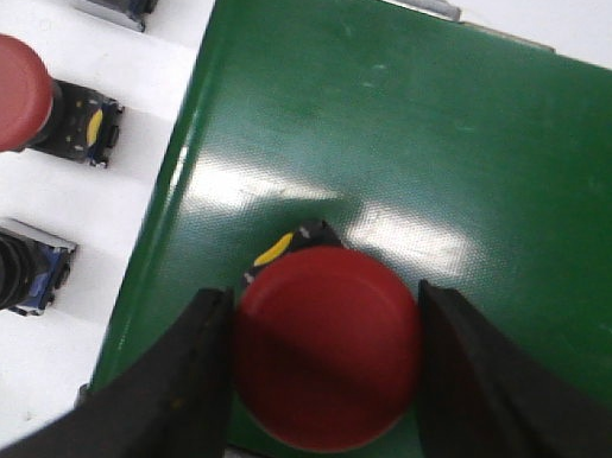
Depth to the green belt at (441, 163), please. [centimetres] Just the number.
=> 18.7
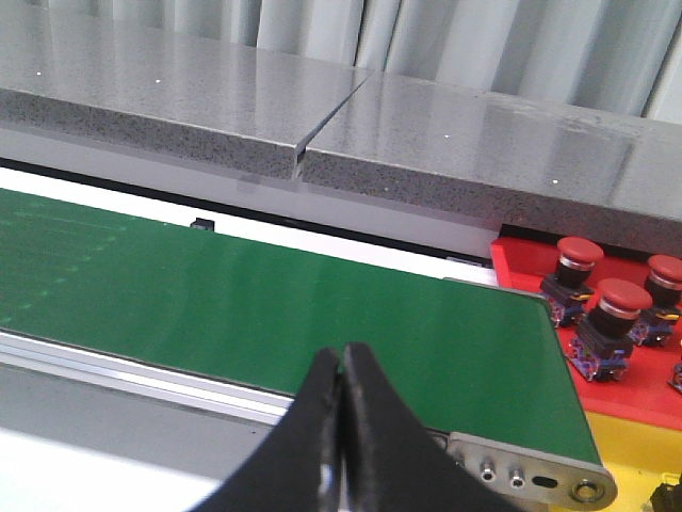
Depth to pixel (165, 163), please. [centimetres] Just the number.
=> 59.4
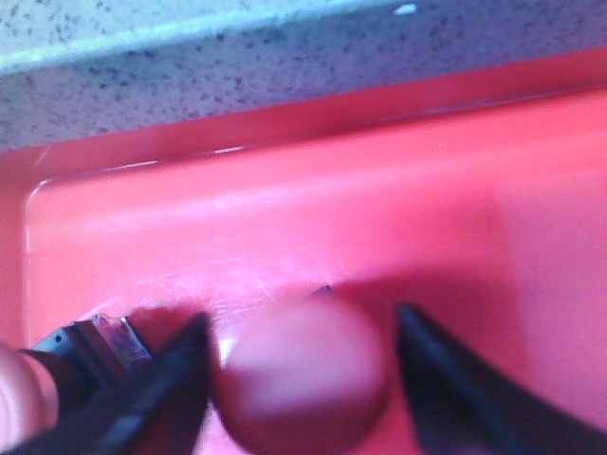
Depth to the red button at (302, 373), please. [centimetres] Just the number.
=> 9.2
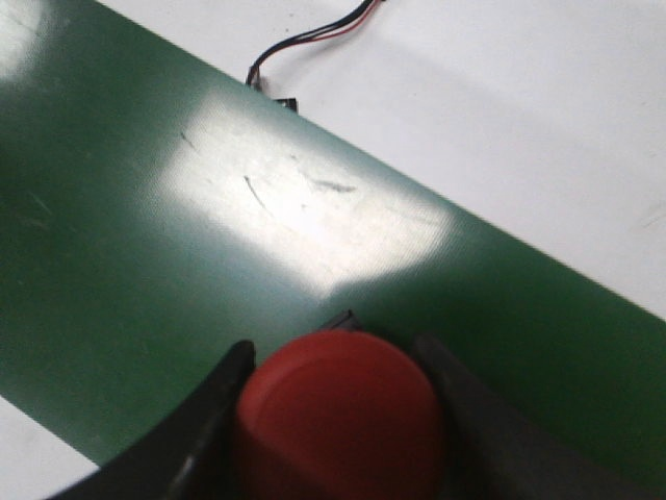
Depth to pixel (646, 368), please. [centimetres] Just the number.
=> 17.3
